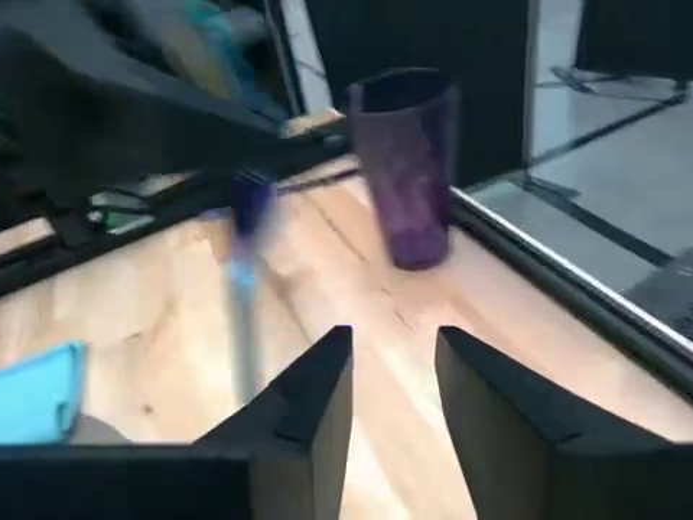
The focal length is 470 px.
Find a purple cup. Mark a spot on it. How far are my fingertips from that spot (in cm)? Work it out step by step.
Where the fingertips would meet: pixel (392, 342), depth ≈ 10.9 cm
Purple cup: pixel (412, 189), depth ≈ 37.4 cm
Forward = object depth − fingertip depth = 37.4 − 10.9 = 26.5 cm
Right of the fingertips ≈ 4.2 cm
Down from the fingertips ≈ -7.7 cm
Distance = √(forward² + right² + down²) = √(26.5² + 4.2² + (-7.7)²) = 27.9 cm
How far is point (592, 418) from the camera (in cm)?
6.2
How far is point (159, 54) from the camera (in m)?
0.144
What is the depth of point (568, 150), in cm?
213.8
